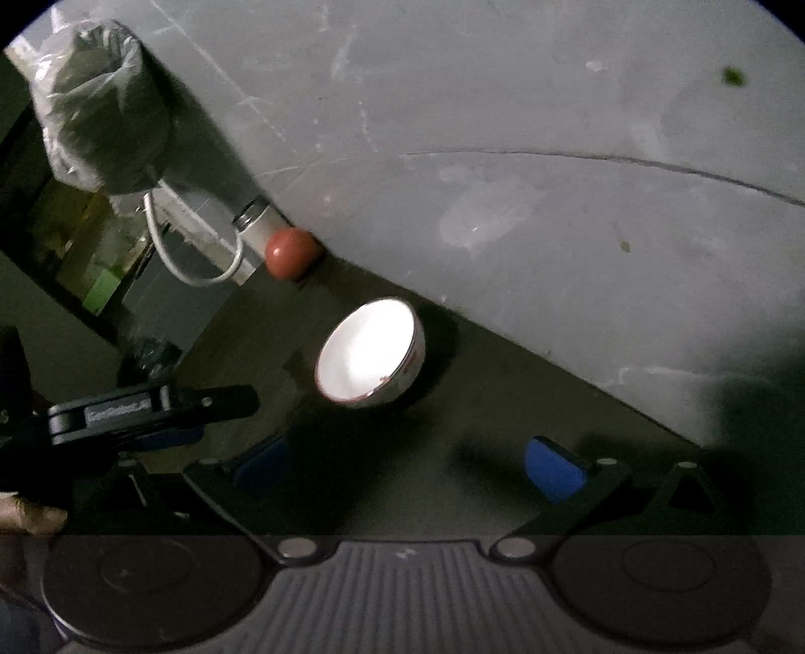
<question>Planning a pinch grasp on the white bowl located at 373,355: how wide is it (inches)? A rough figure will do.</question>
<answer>3 in</answer>
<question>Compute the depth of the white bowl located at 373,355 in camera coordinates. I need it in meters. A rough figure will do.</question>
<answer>0.28 m</answer>
